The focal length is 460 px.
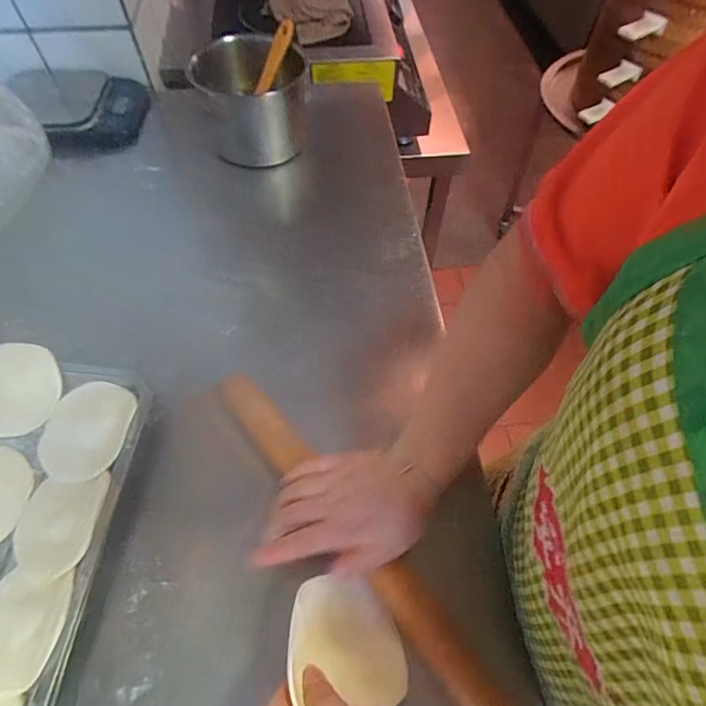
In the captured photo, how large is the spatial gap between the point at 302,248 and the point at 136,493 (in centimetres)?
32.9

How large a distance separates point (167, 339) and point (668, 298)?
18.36 inches

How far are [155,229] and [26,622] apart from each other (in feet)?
1.453

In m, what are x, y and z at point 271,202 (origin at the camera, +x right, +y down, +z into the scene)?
(-0.115, -0.211, 0.641)

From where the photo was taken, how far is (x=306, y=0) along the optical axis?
33.42 inches

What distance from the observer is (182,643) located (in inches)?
14.29

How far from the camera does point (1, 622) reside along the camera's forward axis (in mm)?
349

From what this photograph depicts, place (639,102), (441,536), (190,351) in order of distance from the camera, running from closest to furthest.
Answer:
(639,102) → (441,536) → (190,351)

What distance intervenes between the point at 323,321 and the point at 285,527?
245mm

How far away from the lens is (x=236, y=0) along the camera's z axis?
859 mm

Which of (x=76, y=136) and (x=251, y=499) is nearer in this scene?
(x=251, y=499)

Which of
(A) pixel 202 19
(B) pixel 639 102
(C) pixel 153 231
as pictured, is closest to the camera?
(B) pixel 639 102

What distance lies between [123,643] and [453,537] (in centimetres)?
28.3

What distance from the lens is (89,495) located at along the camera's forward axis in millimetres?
390

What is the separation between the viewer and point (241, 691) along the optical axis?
0.347m

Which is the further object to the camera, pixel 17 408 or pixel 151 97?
pixel 151 97

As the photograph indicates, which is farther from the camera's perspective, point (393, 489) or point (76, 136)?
point (76, 136)

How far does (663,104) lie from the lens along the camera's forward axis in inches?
9.12

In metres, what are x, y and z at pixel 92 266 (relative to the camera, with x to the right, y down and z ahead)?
(-0.316, -0.105, 0.551)

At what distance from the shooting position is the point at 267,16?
0.875m

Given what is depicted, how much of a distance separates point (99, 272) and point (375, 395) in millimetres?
372

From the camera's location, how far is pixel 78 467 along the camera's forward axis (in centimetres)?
40.6

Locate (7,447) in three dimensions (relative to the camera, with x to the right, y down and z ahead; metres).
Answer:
(-0.325, 0.089, 0.429)
